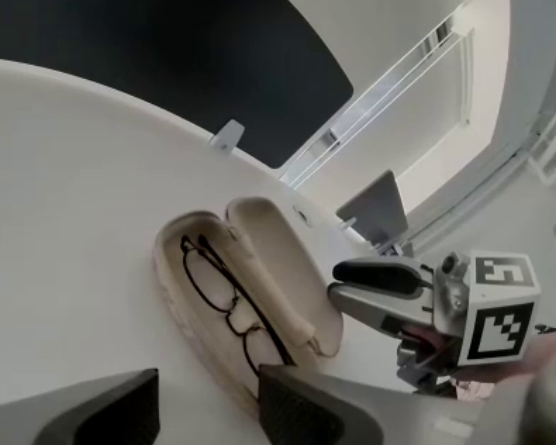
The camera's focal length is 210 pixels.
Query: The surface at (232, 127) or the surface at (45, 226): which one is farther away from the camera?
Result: the surface at (232, 127)
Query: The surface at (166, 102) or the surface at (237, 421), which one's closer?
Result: the surface at (237, 421)
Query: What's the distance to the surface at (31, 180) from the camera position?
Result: around 3.3 inches
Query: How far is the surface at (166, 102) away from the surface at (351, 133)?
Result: around 30.9 inches
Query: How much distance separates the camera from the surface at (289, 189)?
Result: around 22.2 inches
